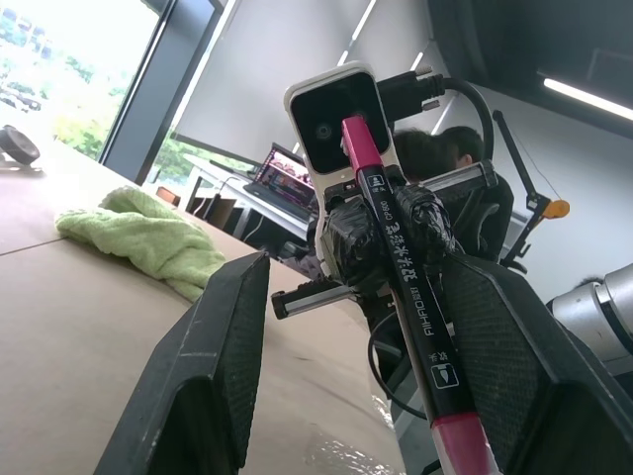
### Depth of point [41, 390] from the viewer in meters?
0.220 meters

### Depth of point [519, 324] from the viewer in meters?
0.066 meters

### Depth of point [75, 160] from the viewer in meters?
0.640 meters

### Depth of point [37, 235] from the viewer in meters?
0.374 meters

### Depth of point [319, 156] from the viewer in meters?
0.180 meters

